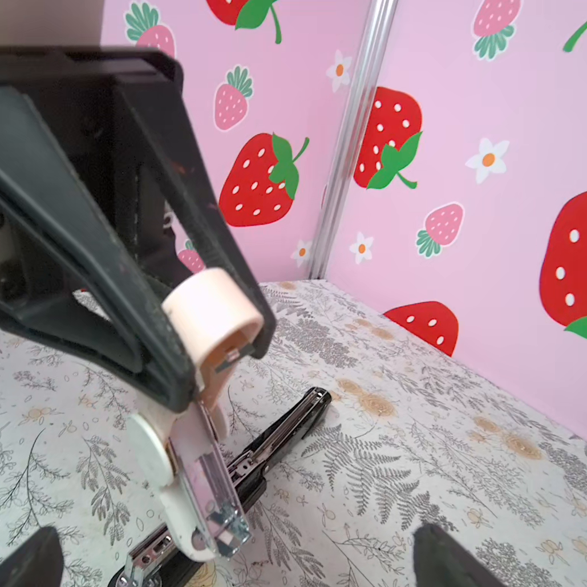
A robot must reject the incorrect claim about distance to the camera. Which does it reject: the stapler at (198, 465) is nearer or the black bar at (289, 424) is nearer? The black bar is nearer.
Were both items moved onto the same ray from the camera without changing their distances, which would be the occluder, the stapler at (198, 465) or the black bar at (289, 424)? The stapler.
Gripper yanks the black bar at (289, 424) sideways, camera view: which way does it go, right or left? Left.
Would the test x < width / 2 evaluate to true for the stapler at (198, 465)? Yes.
